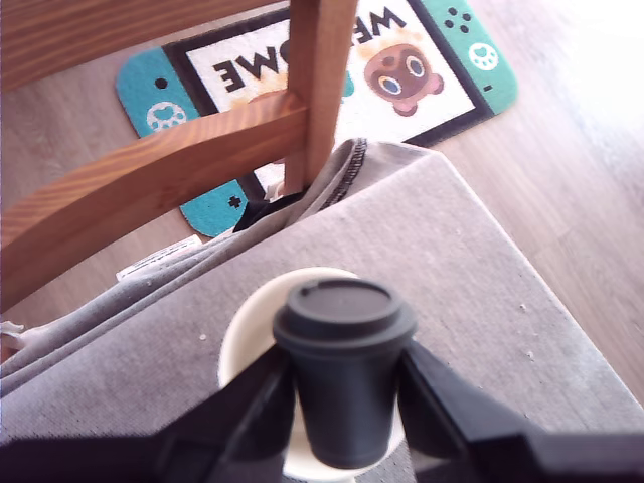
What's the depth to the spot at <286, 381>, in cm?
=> 11.1 cm.
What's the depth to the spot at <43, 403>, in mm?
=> 198 mm.
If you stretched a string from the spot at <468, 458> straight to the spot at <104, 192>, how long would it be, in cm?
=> 24.6 cm.
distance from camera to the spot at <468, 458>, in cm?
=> 7.4 cm.
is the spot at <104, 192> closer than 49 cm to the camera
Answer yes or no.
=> Yes.
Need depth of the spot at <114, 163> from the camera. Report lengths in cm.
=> 25.9 cm.
